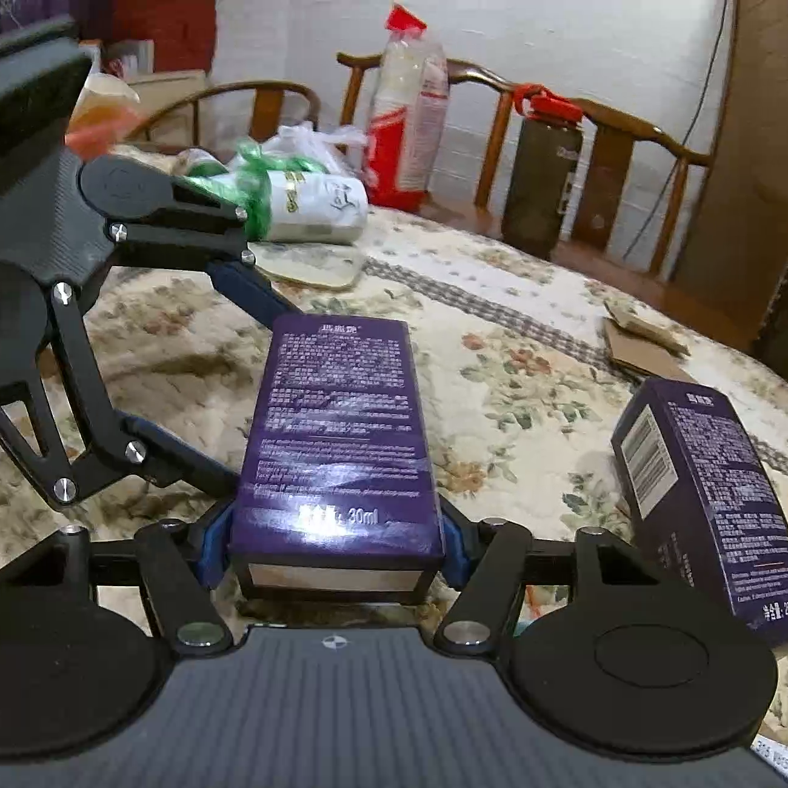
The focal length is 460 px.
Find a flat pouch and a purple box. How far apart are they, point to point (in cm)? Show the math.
Flat pouch: at (314, 267), depth ≈ 31.7 cm
Purple box: at (339, 437), depth ≈ 13.2 cm
Offset across the image ≈ 10.4 cm
Depth offset = 31.7 - 13.2 = 18.5 cm
Straight-line distance = √(offset across the image² + depth offset²) = √(10.4² + 18.5²) = 21.2 cm
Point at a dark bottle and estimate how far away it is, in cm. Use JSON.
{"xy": [539, 176], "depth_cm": 38.0}
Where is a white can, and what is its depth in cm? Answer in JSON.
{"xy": [314, 206], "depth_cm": 32.9}
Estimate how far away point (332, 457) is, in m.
0.13
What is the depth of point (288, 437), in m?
0.13
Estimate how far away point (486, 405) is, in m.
0.22
